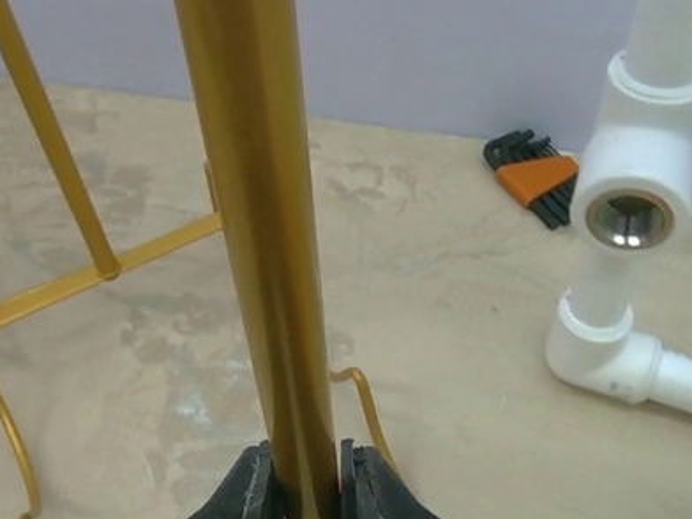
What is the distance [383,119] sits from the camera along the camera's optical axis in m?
0.522

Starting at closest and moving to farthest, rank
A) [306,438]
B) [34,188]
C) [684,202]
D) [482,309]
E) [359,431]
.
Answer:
[306,438], [684,202], [359,431], [482,309], [34,188]

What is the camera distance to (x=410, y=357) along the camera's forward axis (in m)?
0.396

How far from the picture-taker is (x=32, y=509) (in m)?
0.342

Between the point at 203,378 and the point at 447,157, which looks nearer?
the point at 203,378

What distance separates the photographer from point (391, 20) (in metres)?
0.475

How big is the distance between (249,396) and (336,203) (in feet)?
0.474

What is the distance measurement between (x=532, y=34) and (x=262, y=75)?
42.1 cm

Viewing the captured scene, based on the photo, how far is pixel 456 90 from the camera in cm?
49.6

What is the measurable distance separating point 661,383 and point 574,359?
40mm

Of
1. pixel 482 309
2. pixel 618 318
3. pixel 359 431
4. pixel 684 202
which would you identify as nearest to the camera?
pixel 684 202

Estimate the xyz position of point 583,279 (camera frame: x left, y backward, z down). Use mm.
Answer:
(-100, -328, 9)

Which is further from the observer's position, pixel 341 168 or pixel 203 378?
pixel 341 168

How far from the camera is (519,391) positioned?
38.0 centimetres

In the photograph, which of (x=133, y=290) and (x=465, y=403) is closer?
(x=465, y=403)

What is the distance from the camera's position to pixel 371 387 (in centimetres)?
38.1

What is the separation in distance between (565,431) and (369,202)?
0.605 ft

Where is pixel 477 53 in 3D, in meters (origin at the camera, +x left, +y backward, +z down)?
(-0.080, -0.476, -0.125)

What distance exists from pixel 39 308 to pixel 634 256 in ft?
0.956

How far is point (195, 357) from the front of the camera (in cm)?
40.0

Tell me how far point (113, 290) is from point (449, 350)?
0.191 metres

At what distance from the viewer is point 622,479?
34.7 cm

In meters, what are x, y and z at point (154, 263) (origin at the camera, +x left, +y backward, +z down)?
(0.112, -0.447, 0.003)
